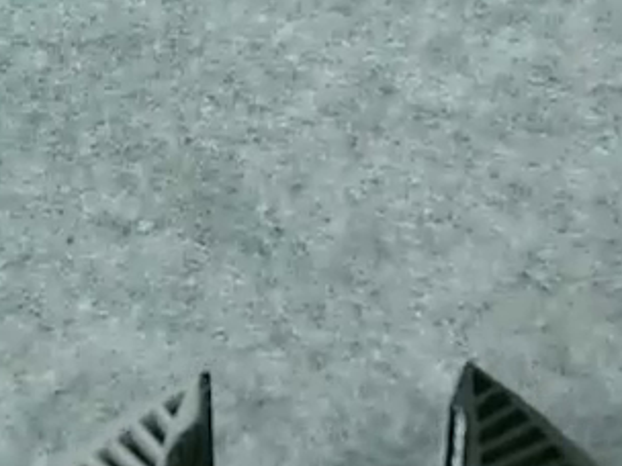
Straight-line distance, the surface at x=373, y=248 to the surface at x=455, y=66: 2.1 inches.
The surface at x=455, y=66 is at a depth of 8.8 inches.
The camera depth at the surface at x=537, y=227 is 7.9 inches.
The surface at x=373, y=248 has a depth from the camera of 7.9 inches.
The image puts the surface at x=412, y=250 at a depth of 7.8 inches.
